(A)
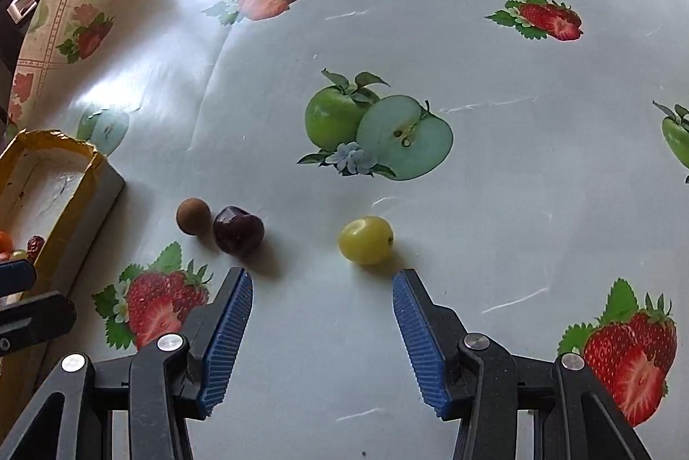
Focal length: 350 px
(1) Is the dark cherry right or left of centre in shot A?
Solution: left
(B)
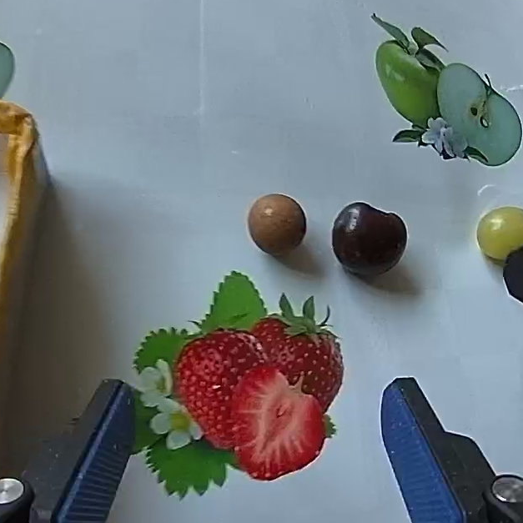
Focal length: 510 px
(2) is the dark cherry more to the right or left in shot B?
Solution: right
